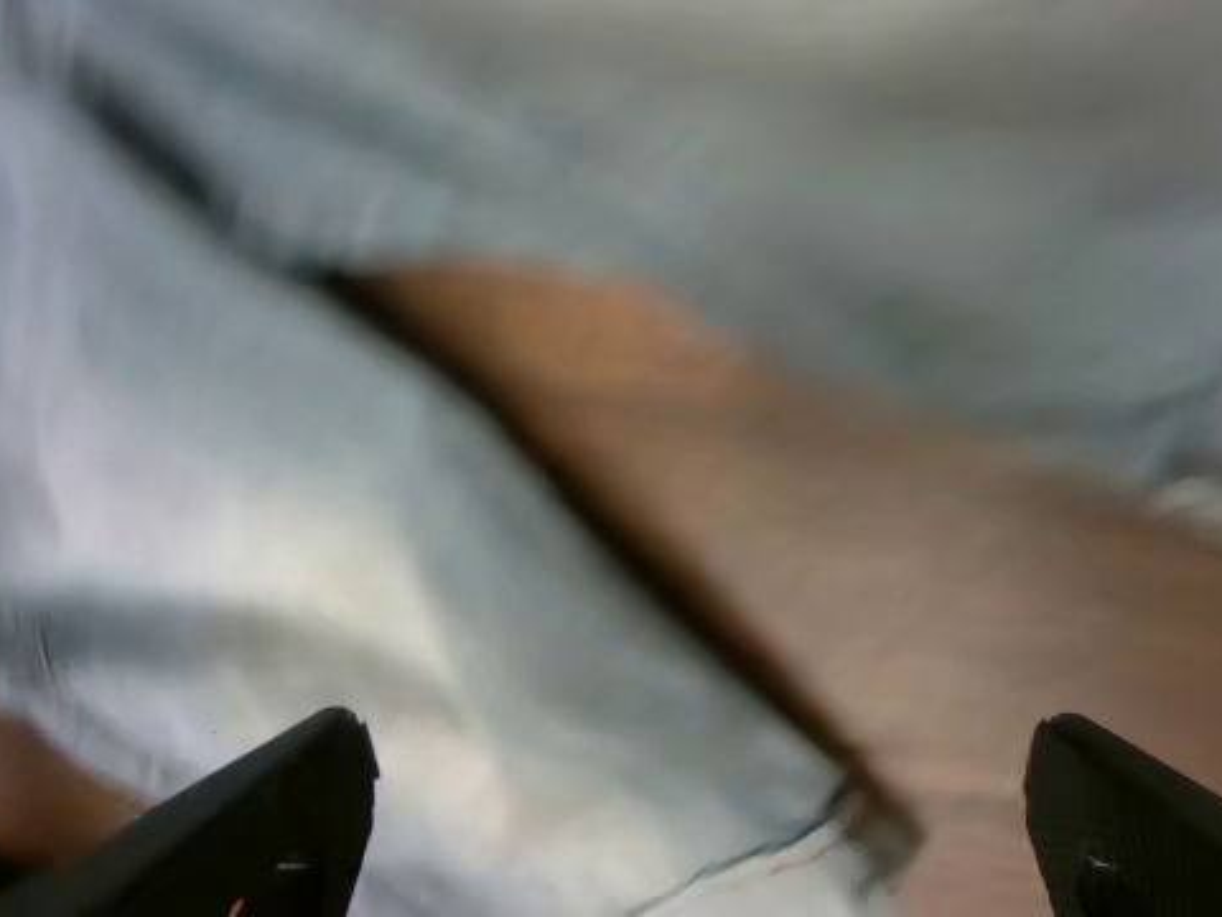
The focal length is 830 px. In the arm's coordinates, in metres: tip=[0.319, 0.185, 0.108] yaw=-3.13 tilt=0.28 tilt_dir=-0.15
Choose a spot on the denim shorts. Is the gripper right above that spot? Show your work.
Denim shorts: pixel (400, 587)
Where the gripper would land: (833, 426)
Offset right in the picture ≈ -0.129 m
Offset up in the picture ≈ -0.066 m
Picture right, in the arm's axes = (cos(yaw), sin(yaw)) = (cos(-3.13), sin(-3.13)) = (-1.000, -0.012)
Picture up, in the arm's axes = (-sin(yaw), cos(yaw)) = (0.012, -1.000)
Move = offset right × picture right + offset up × picture up = -0.129 × (-1.000, -0.012) + (-0.066) × (0.012, -1.000) = (0.128, 0.068) m
Goal = tip + move = (0.319, 0.185) + (0.128, 0.068) = (0.447, 0.253) m
Length of the move = √(0.128² + 0.068²) = 0.145 m
Lined up (within 0.02 m)? 0.145 ≥ 0.02, so no
